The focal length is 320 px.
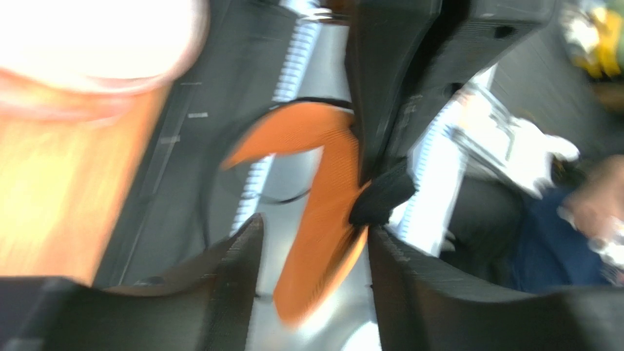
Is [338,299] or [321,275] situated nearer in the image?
[321,275]

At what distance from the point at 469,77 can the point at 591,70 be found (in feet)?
9.89

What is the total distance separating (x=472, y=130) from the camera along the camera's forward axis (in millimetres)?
701

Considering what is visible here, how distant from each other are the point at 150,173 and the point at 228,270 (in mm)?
329

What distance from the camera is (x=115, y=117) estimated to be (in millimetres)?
344

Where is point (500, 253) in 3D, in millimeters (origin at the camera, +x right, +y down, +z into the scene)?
(541, 220, 923)

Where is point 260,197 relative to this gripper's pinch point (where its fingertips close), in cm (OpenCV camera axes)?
(-7.9, 0.7, 30.1)

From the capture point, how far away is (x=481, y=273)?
0.93m

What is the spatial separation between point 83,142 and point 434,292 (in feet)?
1.26

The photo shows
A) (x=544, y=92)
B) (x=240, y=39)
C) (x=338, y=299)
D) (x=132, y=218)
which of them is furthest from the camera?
(x=544, y=92)

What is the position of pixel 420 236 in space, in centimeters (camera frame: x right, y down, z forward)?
(22.2, 12.2, 67.0)

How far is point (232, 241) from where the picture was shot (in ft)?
0.34

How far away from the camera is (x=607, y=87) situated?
2.25m

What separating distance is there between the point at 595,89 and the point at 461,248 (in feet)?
7.41

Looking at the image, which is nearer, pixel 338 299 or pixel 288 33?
pixel 288 33

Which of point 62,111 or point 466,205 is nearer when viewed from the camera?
point 62,111

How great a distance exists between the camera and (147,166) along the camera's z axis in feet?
1.21

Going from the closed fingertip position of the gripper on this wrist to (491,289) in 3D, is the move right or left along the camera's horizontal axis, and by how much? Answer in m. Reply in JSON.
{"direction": "right", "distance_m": 0.039}

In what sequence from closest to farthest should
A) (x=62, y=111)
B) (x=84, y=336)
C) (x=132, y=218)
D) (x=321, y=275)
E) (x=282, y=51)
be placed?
(x=84, y=336)
(x=321, y=275)
(x=62, y=111)
(x=132, y=218)
(x=282, y=51)

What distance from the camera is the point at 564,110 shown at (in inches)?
88.62

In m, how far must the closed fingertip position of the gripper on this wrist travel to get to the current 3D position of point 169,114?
0.30

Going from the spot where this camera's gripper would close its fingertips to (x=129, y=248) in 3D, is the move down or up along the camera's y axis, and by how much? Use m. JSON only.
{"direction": "down", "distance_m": 0.063}

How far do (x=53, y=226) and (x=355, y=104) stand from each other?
359mm

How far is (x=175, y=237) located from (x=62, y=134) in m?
0.16

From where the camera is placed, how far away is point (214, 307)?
0.08 metres

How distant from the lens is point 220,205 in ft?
1.37

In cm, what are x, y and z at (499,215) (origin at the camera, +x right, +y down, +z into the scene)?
(54.4, 10.9, 93.1)
